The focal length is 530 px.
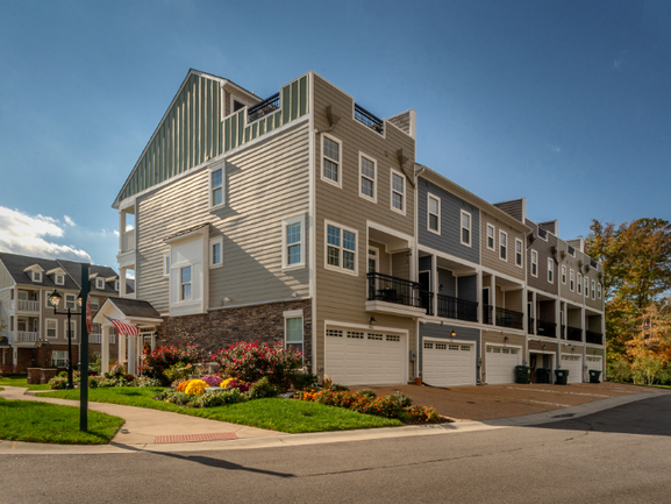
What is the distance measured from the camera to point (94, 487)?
621cm

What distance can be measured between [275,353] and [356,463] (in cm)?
807

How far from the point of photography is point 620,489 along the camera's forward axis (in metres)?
6.40

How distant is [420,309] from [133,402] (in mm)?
10828

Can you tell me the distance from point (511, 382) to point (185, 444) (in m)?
22.7

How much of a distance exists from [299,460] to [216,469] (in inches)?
50.0

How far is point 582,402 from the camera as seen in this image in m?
19.5

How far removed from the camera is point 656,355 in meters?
42.2

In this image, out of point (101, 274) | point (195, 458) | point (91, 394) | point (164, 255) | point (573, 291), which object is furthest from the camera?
point (101, 274)

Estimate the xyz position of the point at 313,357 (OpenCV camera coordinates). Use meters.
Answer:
(-0.68, 3.28, 16.36)

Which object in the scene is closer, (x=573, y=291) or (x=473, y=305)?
(x=473, y=305)

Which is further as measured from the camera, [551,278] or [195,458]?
[551,278]

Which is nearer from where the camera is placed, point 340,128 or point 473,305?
point 340,128

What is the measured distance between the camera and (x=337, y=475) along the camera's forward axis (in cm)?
691

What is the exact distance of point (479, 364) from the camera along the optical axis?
25231 mm

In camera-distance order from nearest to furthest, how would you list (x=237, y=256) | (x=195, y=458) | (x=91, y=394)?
(x=195, y=458) < (x=91, y=394) < (x=237, y=256)

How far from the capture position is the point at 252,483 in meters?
6.45

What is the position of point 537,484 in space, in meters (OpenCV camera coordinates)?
(2.53, 2.91, 6.57)

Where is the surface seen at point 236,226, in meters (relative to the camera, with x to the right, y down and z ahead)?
(-3.76, -0.98, 20.13)

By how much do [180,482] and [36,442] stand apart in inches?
151

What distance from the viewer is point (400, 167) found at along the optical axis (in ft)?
70.0

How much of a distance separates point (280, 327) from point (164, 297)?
8.18 meters

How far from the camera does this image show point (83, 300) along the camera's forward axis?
9496mm
